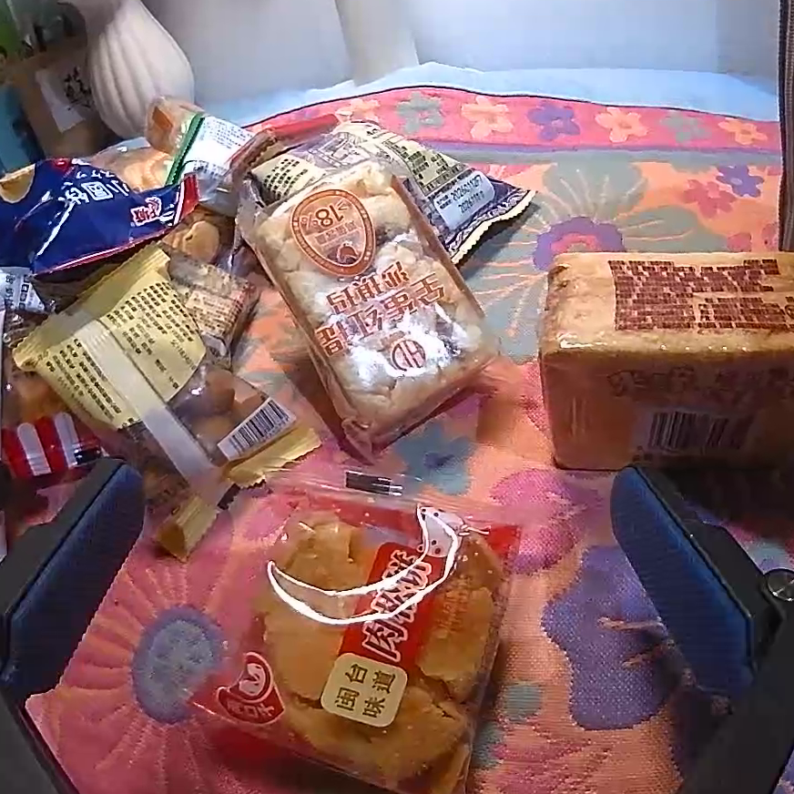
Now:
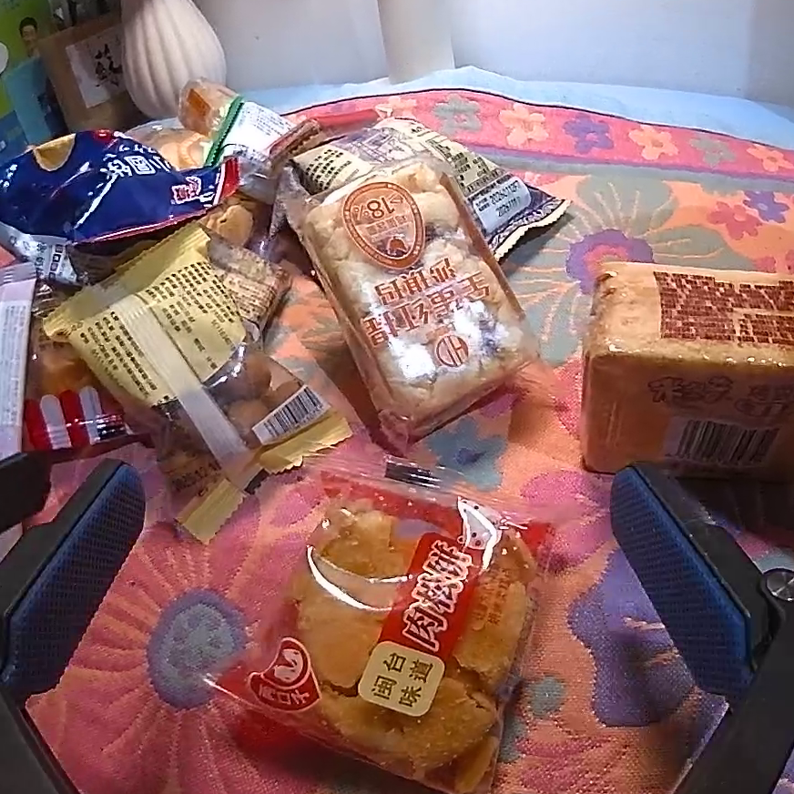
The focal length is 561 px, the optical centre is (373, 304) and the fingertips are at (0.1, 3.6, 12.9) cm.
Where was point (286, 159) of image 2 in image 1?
[245, 172]
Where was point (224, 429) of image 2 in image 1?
[190, 447]
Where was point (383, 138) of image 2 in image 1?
[338, 143]
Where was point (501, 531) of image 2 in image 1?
[462, 537]
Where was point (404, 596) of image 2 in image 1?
[363, 607]
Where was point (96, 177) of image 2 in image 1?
[55, 206]
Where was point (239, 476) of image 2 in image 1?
[211, 492]
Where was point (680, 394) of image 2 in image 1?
[643, 386]
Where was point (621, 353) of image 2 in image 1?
[573, 349]
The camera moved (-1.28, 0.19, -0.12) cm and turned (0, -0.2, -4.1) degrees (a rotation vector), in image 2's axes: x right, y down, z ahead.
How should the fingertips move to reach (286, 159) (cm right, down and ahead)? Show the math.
In image 1: (245, 172)
Lens distortion: small
Without the rotation = (245, 172) rotated by (0, 0.2, 4.1) degrees = (257, 163)
Disparity in x = 257 - 286 = -29 px
Pixels from centre = 257 - 373 = -116 px
Depth = (focal length * move right - pixels from centre * move ahead) / disparity = (561 * (-1.28) - (-116) * (-0.12)) / (-29) = (-718.08 - 13.92) / (-29) = -732 / (-29) = 25.2 cm
Right of the camera: about -4.0 cm
Down from the camera: about -6.7 cm
From the fingertips = (right, down, depth) - fingertips = (-4.0, -6.7, 25.2) - (0.1, 3.6, 12.9) = (-4.1, -10.3, 12.3) cm
Between the fingers? no
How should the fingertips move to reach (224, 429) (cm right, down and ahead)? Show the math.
In image 1: (190, 447)
Lens distortion: too large to triangulate
Estimated depth: about 15.6 cm
Right of the camera: about -4.3 cm
Down from the camera: about 3.6 cm
From the fingertips = (right, down, depth) - fingertips = (-4.3, 3.6, 15.6) - (0.1, 3.6, 12.9) = (-4.4, 0.0, 2.7) cm
Between the fingers? no
